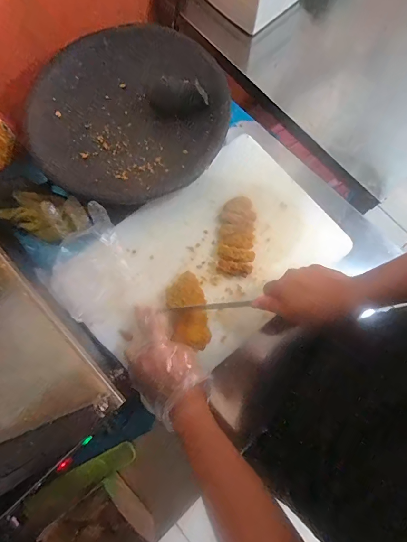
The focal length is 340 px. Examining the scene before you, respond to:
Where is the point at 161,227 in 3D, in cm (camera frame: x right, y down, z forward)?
(-7.5, -7.7, 60.0)

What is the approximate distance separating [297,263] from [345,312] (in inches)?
6.78

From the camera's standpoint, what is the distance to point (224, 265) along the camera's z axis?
563mm

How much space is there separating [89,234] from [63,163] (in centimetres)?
12.7

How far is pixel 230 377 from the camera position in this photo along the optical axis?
74.8cm

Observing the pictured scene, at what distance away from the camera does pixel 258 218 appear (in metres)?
0.594

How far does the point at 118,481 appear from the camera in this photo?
0.506 m

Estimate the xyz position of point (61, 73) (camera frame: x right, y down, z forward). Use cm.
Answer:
(-25.9, -35.9, 61.6)

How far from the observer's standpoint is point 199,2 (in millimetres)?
725

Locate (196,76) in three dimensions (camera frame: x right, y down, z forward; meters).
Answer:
(-0.012, -0.339, 0.588)

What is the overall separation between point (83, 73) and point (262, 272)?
48.9 cm

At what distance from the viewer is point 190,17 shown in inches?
29.31

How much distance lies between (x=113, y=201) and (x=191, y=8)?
20.06 inches

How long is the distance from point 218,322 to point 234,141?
343 millimetres

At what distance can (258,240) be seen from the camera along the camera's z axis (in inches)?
23.24

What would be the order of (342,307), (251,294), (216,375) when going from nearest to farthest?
(342,307)
(251,294)
(216,375)

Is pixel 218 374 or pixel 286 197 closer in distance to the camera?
pixel 286 197

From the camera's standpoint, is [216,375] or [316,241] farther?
[216,375]

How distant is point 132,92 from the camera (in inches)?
24.31

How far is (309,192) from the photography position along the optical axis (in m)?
0.619

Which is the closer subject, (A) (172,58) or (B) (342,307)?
(B) (342,307)

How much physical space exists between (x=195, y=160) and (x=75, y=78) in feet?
0.916

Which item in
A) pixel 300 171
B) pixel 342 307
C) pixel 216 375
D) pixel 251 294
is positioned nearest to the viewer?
pixel 342 307
